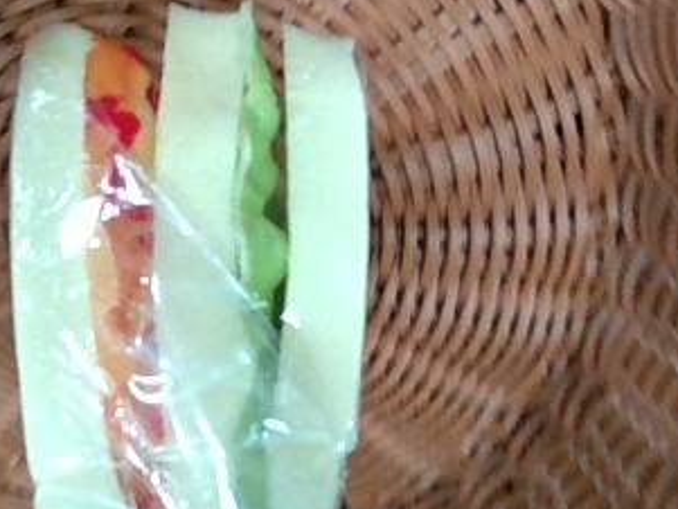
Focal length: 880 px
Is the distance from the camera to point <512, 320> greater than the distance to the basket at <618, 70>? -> Yes.
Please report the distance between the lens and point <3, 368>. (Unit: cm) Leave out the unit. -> 24.3
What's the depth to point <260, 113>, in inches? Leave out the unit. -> 5.1
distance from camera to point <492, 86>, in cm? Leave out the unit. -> 18.6
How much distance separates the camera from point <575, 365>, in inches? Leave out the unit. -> 8.7
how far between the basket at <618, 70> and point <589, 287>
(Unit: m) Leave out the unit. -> 0.053
